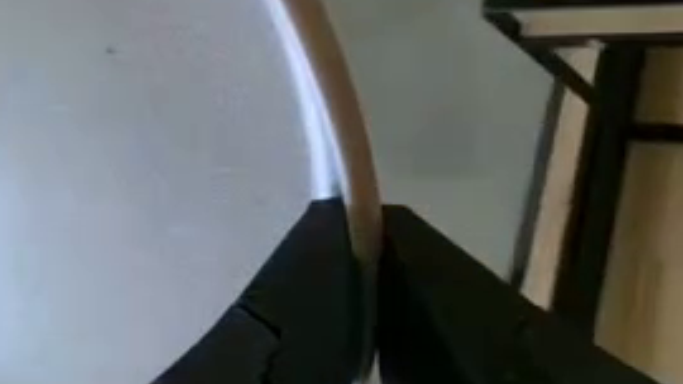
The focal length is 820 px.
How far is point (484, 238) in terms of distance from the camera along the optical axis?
4.943ft

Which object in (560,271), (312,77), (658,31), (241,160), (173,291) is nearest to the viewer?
(312,77)

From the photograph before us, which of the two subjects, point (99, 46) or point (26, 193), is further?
point (26, 193)

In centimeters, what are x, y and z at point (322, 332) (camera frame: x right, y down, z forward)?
(-0.2, 1.2, 7.2)

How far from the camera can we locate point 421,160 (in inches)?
65.04

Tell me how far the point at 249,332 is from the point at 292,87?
4.2 cm

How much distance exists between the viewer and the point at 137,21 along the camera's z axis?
11.4cm

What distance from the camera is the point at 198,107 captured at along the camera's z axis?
0.387 ft

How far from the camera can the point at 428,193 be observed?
1.615 metres

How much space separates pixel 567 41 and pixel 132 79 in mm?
276

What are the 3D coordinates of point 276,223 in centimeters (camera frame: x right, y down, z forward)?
(-1.0, 0.4, 12.2)

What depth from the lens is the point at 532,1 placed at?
0.326 m

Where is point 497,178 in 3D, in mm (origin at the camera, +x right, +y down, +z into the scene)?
(283, -29, 1530)

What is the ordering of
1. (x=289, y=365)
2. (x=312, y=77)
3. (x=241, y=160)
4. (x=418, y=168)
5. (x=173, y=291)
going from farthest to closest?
(x=418, y=168)
(x=173, y=291)
(x=241, y=160)
(x=312, y=77)
(x=289, y=365)

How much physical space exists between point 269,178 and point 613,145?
0.390 meters

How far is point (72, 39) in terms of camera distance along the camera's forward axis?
0.122 metres

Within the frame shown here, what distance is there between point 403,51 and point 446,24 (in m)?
0.114

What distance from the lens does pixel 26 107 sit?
0.134m

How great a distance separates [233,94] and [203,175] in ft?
0.057

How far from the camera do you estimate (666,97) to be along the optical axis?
18.55 inches

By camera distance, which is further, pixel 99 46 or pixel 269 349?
pixel 99 46

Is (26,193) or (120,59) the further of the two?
(26,193)
